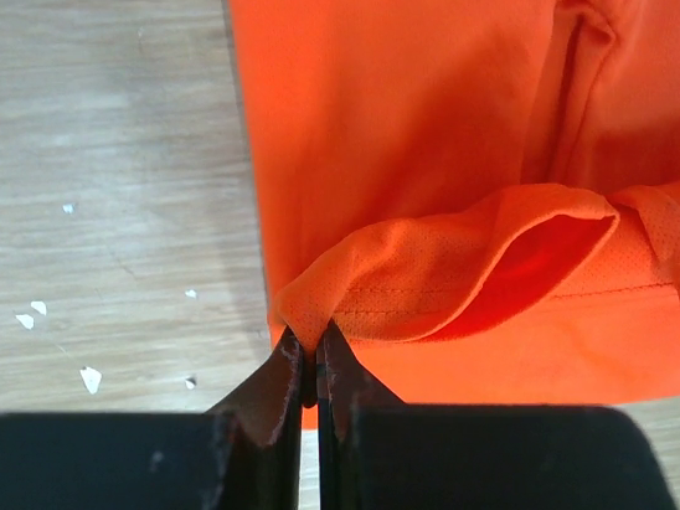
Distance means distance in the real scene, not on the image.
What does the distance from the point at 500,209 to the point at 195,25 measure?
118 millimetres

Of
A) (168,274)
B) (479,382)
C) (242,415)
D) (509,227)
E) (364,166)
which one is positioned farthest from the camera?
(479,382)

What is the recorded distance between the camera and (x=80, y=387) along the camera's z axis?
231 millimetres

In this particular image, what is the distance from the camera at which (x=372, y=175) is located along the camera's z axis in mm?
183

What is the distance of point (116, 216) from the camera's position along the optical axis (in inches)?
7.48

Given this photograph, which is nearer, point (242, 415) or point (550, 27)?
point (242, 415)

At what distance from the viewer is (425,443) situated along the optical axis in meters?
0.032

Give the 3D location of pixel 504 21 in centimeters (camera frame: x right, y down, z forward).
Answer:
(5.4, -7.7, 16.4)

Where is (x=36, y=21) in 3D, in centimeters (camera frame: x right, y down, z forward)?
(-9.8, -7.5, 15.4)

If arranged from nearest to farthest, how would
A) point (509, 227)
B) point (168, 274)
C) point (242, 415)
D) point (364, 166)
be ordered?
1. point (242, 415)
2. point (509, 227)
3. point (364, 166)
4. point (168, 274)

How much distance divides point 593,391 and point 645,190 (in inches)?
4.68

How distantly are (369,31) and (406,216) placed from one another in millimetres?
66

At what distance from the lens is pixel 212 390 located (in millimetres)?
242

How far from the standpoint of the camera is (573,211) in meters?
0.156

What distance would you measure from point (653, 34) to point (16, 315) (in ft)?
0.894

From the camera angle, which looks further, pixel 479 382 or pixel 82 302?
pixel 479 382

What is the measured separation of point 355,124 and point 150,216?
0.088 meters

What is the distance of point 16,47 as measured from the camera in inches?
6.18

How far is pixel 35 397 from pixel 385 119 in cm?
21.0

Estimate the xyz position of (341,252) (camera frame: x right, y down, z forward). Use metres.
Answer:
(0.000, -0.001, 0.147)

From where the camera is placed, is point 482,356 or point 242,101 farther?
point 482,356

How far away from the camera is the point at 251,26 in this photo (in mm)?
158

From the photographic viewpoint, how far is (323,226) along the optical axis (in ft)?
0.621
